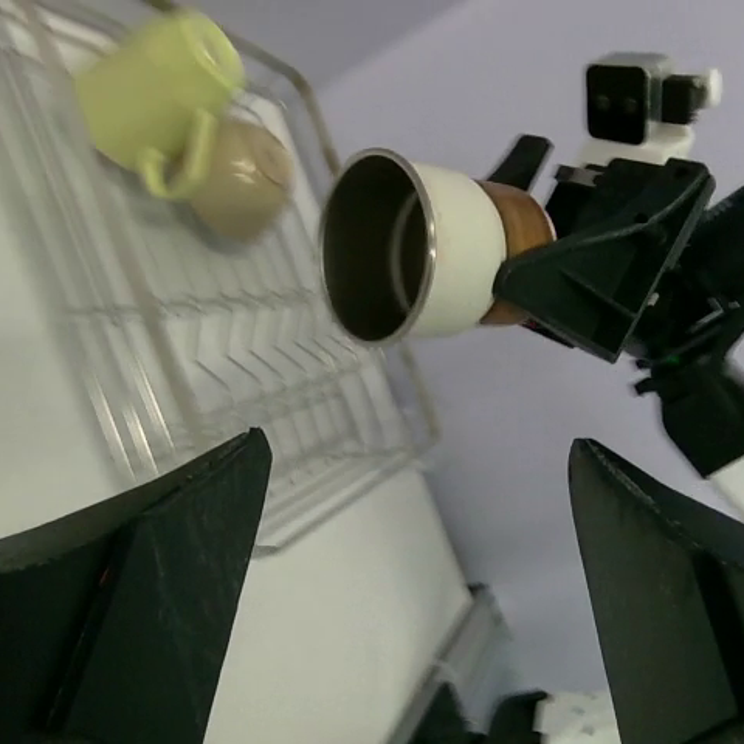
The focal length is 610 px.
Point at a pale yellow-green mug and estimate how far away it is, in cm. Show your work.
Position in the image: (155, 96)
Edges: (110, 159), (228, 40)
Span in pixels = √((228 - 110)² + (159 - 40)²) = 168 px
Real span ≈ 12.7 cm
Depth = focal length × real span / span in pixels = 610 × 12.7 / 168 = 46.1 cm
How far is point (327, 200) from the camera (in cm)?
25.4
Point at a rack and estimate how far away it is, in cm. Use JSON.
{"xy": [200, 340], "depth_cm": 52.2}
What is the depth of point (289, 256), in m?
0.69
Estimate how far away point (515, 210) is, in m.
0.25
